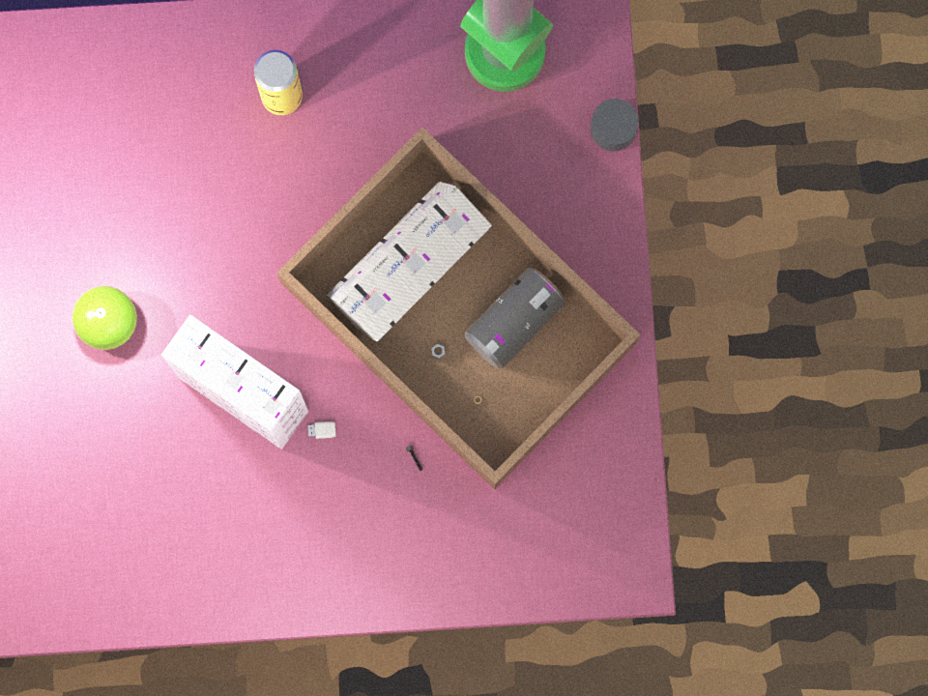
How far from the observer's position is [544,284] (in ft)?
10.894

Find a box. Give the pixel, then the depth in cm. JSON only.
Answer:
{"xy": [409, 260], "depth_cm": 330.8}

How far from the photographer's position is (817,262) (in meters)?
4.073

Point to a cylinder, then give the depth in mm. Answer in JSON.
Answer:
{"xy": [614, 125], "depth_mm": 3382}

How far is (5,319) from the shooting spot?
11.095 feet

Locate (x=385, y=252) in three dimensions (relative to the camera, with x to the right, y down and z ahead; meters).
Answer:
(-0.098, -0.119, 3.310)

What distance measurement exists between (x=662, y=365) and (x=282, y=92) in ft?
3.200

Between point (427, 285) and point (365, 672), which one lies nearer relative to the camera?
point (427, 285)

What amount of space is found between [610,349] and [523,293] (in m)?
0.143

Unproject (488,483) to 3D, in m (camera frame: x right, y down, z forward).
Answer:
(0.031, 0.171, 3.348)

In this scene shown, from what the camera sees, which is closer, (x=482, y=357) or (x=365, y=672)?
(x=482, y=357)

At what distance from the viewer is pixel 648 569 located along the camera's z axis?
3336 millimetres

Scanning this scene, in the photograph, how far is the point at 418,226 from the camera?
10.843 feet

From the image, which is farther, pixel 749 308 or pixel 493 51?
pixel 749 308

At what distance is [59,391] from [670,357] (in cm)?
107.4

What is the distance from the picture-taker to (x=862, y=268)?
4072 millimetres

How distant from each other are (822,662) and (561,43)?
110.2cm

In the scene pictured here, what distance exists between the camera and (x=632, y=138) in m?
3.394

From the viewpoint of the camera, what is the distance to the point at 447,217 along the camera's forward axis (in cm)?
331.4
